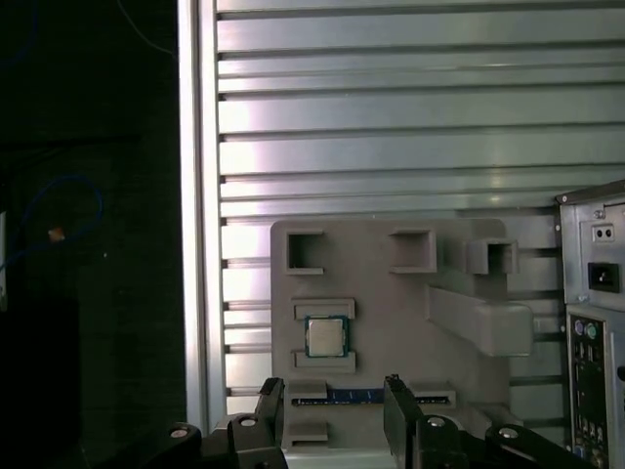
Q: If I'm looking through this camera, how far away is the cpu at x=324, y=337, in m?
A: It's about 0.341 metres away.
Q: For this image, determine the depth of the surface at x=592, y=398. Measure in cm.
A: About 32.0 centimetres from the camera.
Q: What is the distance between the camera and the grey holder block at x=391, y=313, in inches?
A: 14.0 inches or so.
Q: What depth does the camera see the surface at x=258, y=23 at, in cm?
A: It's roughly 37.3 centimetres from the lens.
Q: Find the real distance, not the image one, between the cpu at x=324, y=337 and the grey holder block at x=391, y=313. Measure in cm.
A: ~6.6 centimetres
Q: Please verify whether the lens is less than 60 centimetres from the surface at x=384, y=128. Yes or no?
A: Yes
